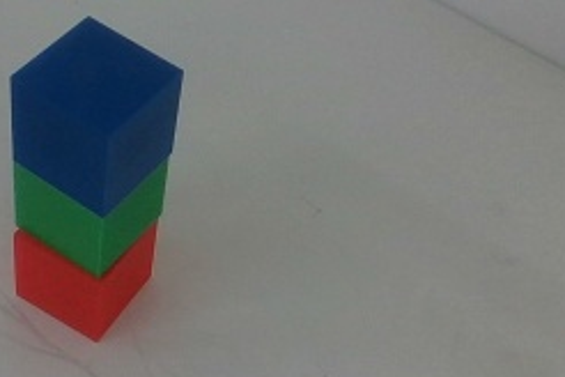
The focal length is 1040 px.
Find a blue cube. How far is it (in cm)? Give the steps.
Pixel: (97, 88)
Edge pixels: (49, 180), (136, 45)
Span in the image = √((136 − 49)² + (180 − 45)²) = 161 px
Real span ≈ 6.7 cm
Depth = focal length × real span / span in the image = 1040 × 6.7 / 161 = 43.3 cm
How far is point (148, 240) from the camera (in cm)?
50.4
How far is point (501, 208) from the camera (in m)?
0.607
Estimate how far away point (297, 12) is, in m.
0.699
